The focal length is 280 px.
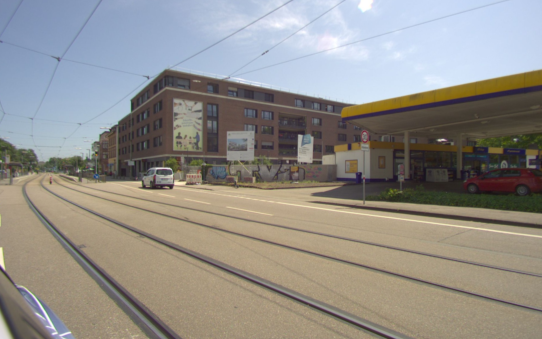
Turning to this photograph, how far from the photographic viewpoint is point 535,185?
14445mm

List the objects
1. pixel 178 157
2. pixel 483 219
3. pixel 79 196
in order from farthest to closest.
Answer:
1. pixel 178 157
2. pixel 79 196
3. pixel 483 219

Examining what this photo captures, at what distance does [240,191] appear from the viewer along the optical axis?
69.9 feet

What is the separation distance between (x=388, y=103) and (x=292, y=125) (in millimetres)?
42435

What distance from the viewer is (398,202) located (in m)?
13.7

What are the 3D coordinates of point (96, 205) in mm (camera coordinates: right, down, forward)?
(-7283, 1443, 11719)

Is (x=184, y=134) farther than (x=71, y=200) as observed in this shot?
Yes

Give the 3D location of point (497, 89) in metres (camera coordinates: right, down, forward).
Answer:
(10.37, -3.57, 13.15)

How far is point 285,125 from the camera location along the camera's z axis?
58246mm

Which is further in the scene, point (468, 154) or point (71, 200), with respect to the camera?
point (468, 154)

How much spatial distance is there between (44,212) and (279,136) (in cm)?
4953

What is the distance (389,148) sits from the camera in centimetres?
2535

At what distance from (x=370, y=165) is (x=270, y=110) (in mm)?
34567

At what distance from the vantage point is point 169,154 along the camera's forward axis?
4536cm

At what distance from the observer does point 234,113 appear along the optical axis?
51.8m

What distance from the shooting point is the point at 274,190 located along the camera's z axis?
21.7 m

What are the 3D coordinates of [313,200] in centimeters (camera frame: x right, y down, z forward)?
(217, 157, 1470)

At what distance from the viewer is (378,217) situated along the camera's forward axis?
9.46 m

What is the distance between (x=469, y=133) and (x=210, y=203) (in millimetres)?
28136

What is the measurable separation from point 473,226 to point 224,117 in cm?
4619

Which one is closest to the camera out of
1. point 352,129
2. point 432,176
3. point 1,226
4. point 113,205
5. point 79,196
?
point 1,226

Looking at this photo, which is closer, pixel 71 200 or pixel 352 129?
pixel 71 200

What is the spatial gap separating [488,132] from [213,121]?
40162 millimetres
